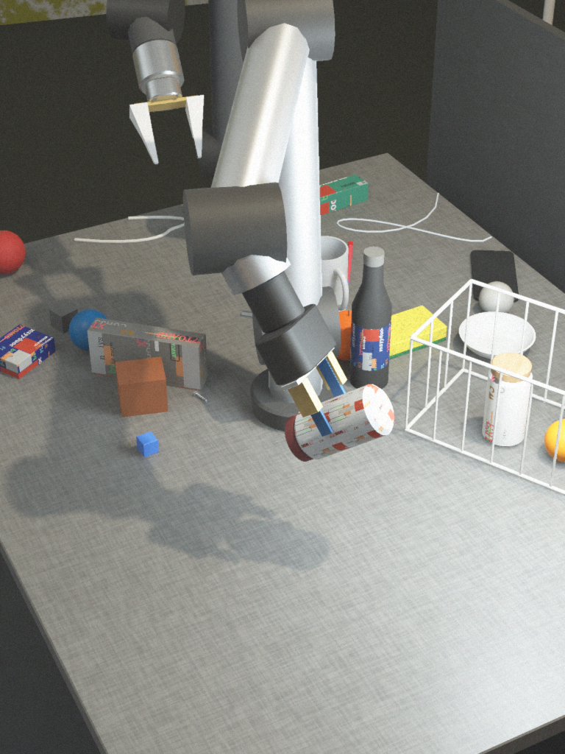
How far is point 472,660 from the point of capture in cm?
163.8

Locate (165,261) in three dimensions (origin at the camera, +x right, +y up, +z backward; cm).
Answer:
(-20.5, 20.4, -238.2)

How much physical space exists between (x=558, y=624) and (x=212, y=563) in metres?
0.45

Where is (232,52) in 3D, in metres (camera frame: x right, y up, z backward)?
(-0.080, 0.520, -2.173)

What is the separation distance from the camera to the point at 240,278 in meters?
1.61

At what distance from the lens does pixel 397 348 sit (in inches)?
84.02

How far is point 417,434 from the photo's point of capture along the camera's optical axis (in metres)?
1.98

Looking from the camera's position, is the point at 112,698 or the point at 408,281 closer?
the point at 112,698

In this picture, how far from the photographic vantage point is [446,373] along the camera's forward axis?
80.79 inches

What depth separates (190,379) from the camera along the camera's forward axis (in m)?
2.07

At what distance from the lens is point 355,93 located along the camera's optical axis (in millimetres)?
4610

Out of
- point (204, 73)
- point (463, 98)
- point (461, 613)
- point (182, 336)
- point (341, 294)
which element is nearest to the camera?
point (461, 613)

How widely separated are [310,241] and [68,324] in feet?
1.70

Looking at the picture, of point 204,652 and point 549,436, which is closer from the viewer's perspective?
point 204,652

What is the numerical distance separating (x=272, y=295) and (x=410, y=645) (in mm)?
460

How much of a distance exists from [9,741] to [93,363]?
2.538ft

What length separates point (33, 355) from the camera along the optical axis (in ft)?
6.93
